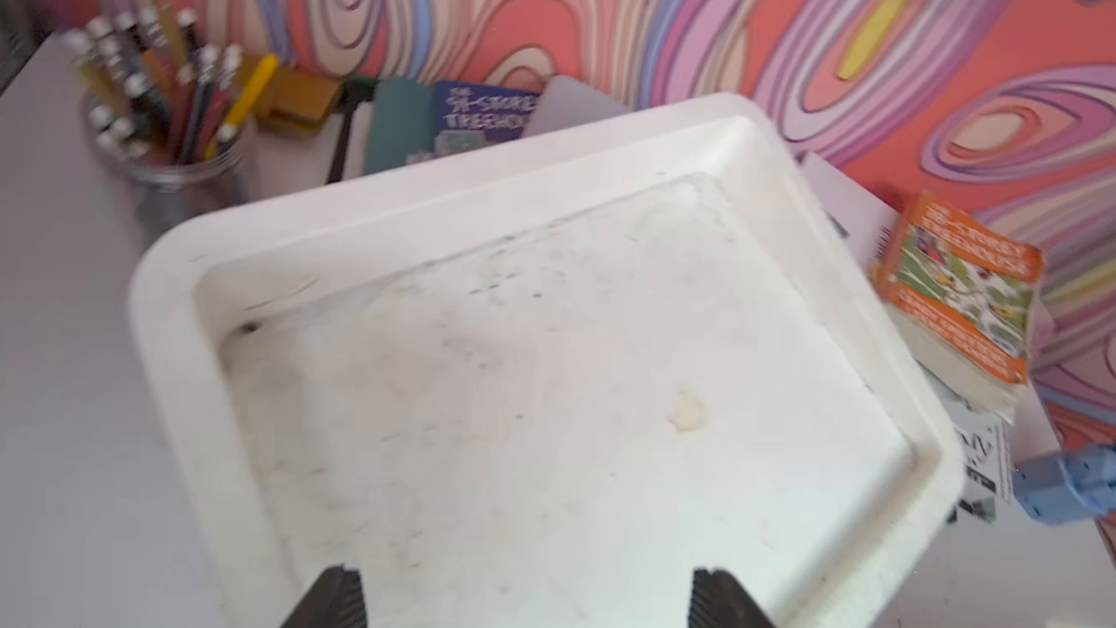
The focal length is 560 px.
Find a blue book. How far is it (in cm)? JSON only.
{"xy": [478, 112], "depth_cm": 53.6}
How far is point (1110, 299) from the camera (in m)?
0.704
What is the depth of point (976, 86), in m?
0.565
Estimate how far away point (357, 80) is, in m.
0.556
